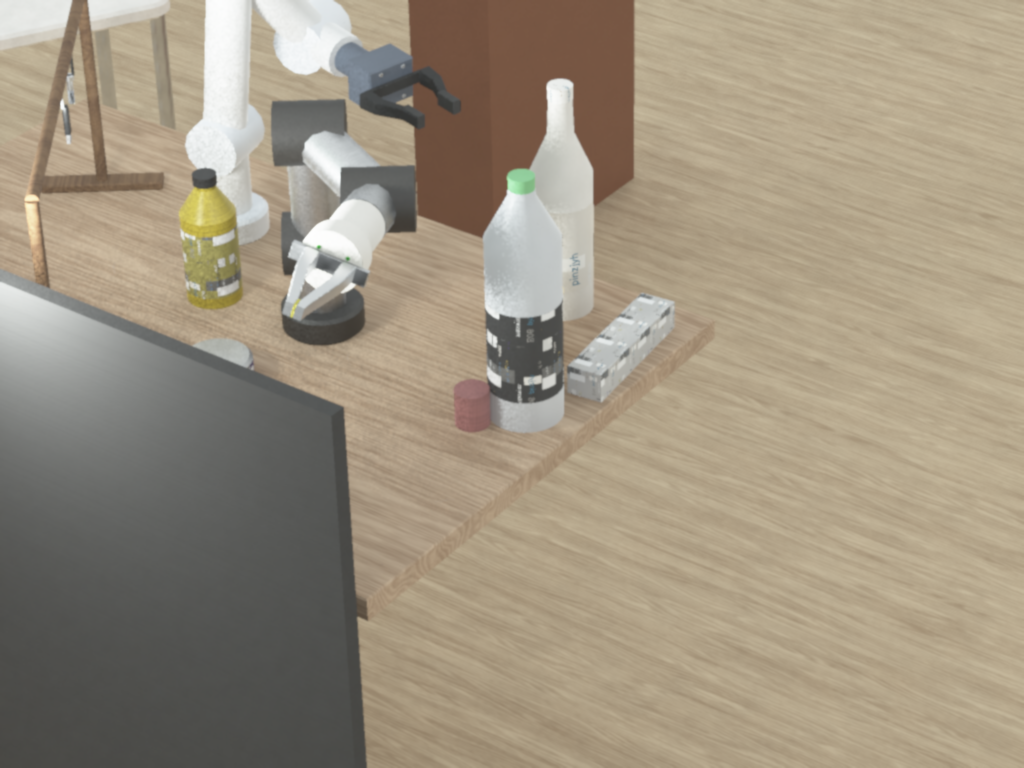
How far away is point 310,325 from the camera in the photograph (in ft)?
10.909

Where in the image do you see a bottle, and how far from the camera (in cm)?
(568, 198), 328.7 cm

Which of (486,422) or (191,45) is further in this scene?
(191,45)

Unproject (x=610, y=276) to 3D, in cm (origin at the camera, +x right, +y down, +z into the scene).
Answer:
(17.6, -19.2, 496.0)

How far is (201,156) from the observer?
3489 millimetres

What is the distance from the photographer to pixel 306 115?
10.446 feet

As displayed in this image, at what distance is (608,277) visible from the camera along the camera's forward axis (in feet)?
16.264

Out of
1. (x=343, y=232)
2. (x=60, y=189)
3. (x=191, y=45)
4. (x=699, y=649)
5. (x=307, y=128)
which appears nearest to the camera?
(x=343, y=232)

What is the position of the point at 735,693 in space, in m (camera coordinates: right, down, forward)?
(0.320, 0.443, 3.983)

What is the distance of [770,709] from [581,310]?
844 millimetres

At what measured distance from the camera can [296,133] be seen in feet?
10.431

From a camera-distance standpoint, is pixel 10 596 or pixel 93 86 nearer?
pixel 10 596

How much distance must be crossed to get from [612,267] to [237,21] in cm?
169.8

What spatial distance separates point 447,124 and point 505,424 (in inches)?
68.77

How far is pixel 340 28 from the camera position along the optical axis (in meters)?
3.483

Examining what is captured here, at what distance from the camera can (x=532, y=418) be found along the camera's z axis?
3169mm

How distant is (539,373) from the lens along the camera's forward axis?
10.296 feet

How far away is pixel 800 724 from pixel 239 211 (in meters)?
1.098
